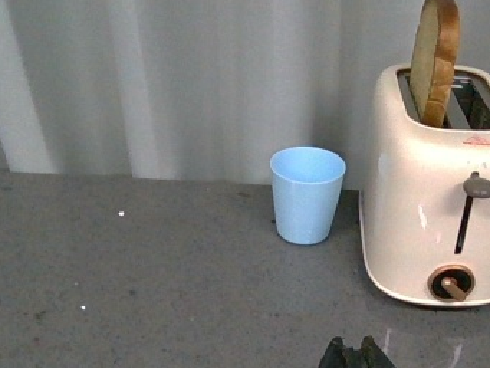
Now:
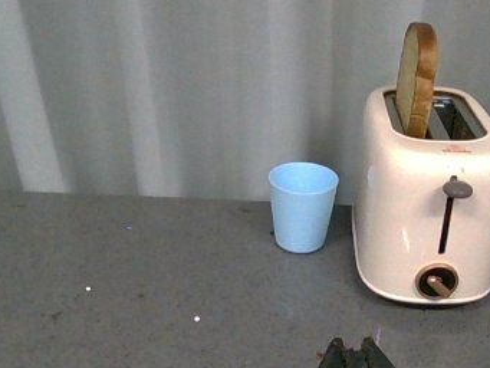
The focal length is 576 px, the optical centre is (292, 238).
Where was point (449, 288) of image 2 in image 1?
[464, 290]
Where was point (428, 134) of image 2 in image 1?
[446, 122]
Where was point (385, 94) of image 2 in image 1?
[399, 73]
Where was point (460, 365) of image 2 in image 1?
out of view
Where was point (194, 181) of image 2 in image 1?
[191, 162]
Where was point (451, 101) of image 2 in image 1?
[470, 81]
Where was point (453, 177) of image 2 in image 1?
[474, 174]
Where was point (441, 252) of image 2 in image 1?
[458, 252]
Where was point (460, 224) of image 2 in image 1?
[479, 223]
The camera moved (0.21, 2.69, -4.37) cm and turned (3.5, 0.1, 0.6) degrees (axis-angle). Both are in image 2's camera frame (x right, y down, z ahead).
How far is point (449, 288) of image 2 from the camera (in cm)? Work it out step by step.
Match in image 1: (464, 290)
Lens distortion: small
Without the rotation = (464, 290) rotated by (-3.5, -0.1, -0.6) degrees = (465, 324)
Shift in y = 324 − 288 = 36 px
Pixels from centre = 324 − 238 = 86 px
Depth = (focal length × move down − pixels from centre × move ahead) / shift = (576 × 2.69 − 86 × (-4.37)) / 36 = (1549.44 − (-375.82)) / 36 = 1925.26 / 36 = 53.5 cm
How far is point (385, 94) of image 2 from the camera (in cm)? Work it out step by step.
Match in image 1: (399, 73)
Lens distortion: small
Without the rotation = (399, 73) rotated by (-3.5, -0.1, -0.6) degrees = (395, 109)
Shift in y = 109 − 94 = 15 px
Pixels from centre = 109 − 238 = -129 px
Depth = (focal length × move down − pixels from centre × move ahead) / shift = (576 × 2.69 − (-129) × (-4.37)) / 15 = (1549.44 − 563.73) / 15 = 985.71 / 15 = 65.7 cm
